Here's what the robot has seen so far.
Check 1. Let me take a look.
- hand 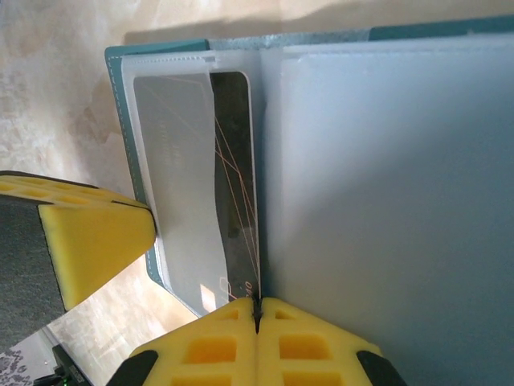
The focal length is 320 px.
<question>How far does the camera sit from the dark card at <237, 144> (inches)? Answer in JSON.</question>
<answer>{"value_in": 3.1}</answer>
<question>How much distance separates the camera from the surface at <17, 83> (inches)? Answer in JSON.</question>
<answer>{"value_in": 9.6}</answer>
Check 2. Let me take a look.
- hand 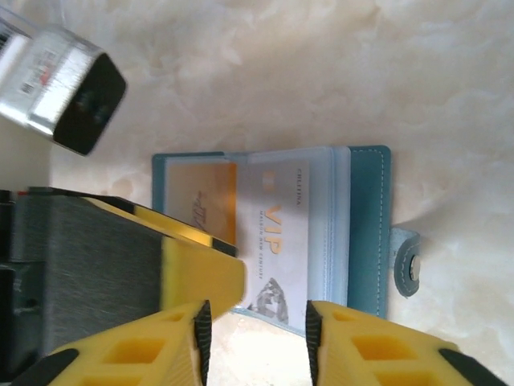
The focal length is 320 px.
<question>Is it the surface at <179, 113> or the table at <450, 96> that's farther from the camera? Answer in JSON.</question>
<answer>{"value": "surface at <179, 113>"}</answer>
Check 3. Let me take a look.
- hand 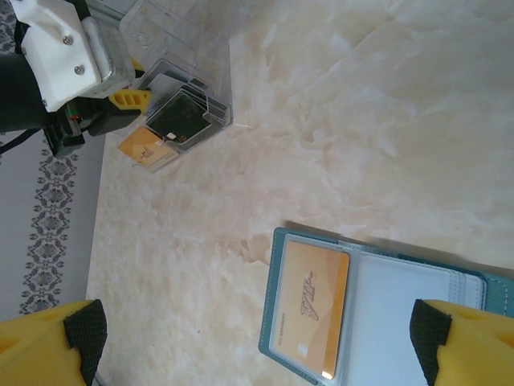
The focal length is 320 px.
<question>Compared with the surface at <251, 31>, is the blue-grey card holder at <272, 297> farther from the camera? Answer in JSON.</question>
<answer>{"value": false}</answer>
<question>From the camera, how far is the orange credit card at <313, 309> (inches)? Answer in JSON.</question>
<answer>{"value_in": 8.8}</answer>
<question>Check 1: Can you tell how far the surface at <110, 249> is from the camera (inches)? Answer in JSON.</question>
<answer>{"value_in": 4.3}</answer>
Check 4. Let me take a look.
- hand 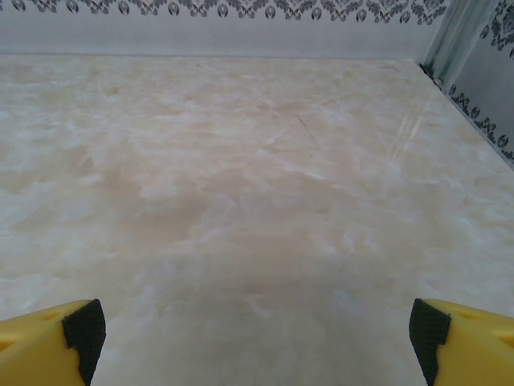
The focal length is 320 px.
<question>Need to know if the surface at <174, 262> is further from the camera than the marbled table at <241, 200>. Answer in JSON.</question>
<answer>{"value": false}</answer>
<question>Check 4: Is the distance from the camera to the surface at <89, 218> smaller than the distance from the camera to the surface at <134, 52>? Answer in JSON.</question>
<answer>{"value": true}</answer>
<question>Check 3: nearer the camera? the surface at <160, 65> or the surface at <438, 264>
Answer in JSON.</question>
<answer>{"value": "surface at <438, 264>"}</answer>
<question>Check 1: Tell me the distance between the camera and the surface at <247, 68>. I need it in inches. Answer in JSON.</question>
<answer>{"value_in": 2.8}</answer>
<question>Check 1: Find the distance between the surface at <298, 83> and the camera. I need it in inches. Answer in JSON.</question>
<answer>{"value_in": 2.5}</answer>
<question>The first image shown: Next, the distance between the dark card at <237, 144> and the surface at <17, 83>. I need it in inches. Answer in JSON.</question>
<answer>{"value_in": 10.1}</answer>
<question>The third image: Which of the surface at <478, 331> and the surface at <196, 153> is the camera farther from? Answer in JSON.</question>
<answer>{"value": "surface at <196, 153>"}</answer>
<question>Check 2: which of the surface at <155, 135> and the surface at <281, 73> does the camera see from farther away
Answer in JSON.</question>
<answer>{"value": "surface at <155, 135>"}</answer>
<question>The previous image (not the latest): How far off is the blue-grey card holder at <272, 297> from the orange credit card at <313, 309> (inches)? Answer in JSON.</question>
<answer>{"value_in": 1.7}</answer>
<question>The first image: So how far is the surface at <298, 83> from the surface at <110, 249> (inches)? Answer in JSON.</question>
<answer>{"value_in": 3.4}</answer>
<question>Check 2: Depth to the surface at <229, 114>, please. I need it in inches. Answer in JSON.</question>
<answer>{"value_in": 8.2}</answer>
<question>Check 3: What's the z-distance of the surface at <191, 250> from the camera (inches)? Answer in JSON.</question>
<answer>{"value_in": 14.6}</answer>
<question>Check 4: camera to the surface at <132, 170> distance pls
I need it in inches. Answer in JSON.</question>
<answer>{"value_in": 9.9}</answer>
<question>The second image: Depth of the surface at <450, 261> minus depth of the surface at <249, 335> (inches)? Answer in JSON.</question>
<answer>{"value_in": -2.0}</answer>
